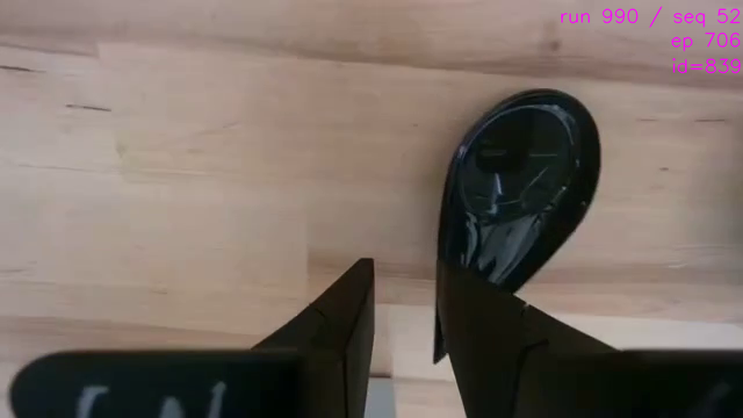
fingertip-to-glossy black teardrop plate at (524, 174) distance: 4.6cm
